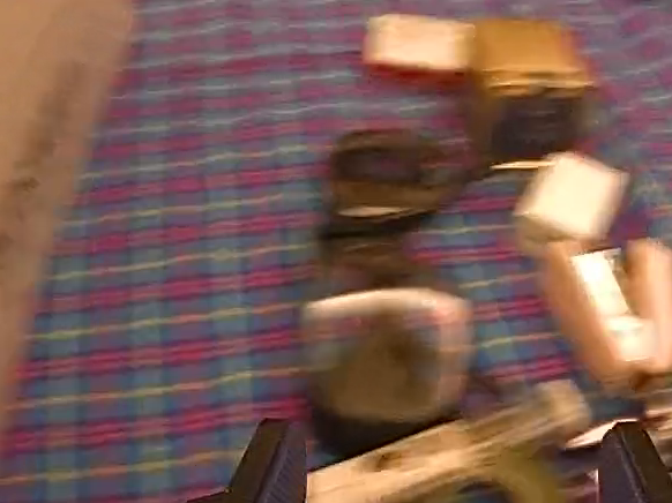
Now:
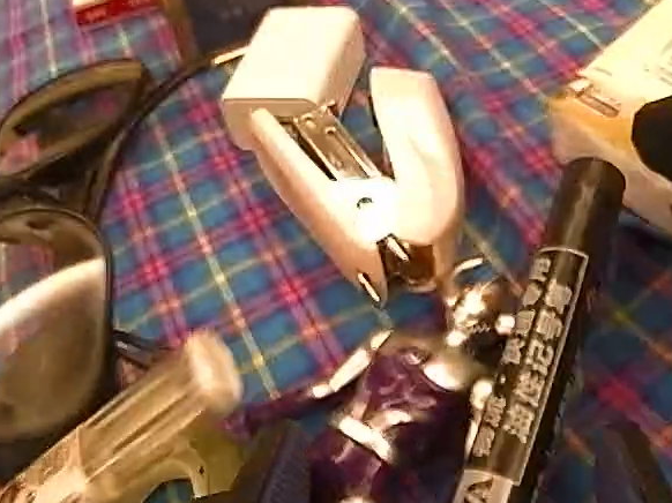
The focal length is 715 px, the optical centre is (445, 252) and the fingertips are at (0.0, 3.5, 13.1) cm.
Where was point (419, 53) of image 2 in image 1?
[655, 225]
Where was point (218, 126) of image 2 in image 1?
[497, 222]
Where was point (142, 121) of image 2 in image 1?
[450, 200]
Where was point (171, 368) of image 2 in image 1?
[531, 401]
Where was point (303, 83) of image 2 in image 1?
[581, 221]
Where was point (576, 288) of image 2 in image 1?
out of view
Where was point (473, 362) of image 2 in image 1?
out of view
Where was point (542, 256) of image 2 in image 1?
out of view
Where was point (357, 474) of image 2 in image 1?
out of view
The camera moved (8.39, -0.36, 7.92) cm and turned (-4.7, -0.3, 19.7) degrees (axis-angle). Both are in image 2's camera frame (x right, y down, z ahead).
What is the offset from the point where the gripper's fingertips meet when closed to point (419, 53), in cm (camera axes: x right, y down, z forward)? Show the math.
Same point in image 1: (655, 225)
Lens distortion: small
Without the rotation = (655, 225) rotated by (4.7, 0.3, -19.7) degrees = (630, 96)
Disparity in x = 630 - 419 = 211 px
Pixels from centre = 630 - 445 = 185 px
Depth = (focal length * move right - pixels from centre * move ahead) / disparity = (715 * 8.39 - 185 * 7.92) / 211 = (5998.85 - 1465.2) / 211 = 4533.65 / 211 = 21.5 cm
Right of the camera ≈ -0.8 cm
Down from the camera ≈ -6.2 cm
Offset = (right, down, depth) - fingertips = (-0.8, -6.2, 21.5) - (0.0, 3.5, 13.1) = (-0.8, -9.7, 8.4) cm
Between the fingers? no
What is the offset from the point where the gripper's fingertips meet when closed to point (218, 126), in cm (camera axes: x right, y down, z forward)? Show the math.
Same point in image 1: (497, 222)
Lens distortion: small
Without the rotation = (497, 222) rotated by (4.7, 0.3, -19.7) degrees = (478, 147)
Disparity in x = 478 - 218 = 260 px
Pixels from centre = 478 - 445 = 33 px
Depth = (focal length * move right - pixels from centre * move ahead) / disparity = (715 * 8.39 - 33 * 7.92) / 260 = (5998.85 - 261.36) / 260 = 5737.49 / 260 = 22.1 cm
Right of the camera ≈ -7.4 cm
Down from the camera ≈ -4.1 cm
Offset = (right, down, depth) - fingertips = (-7.4, -4.1, 22.1) - (0.0, 3.5, 13.1) = (-7.4, -7.6, 9.0) cm
Between the fingers? no
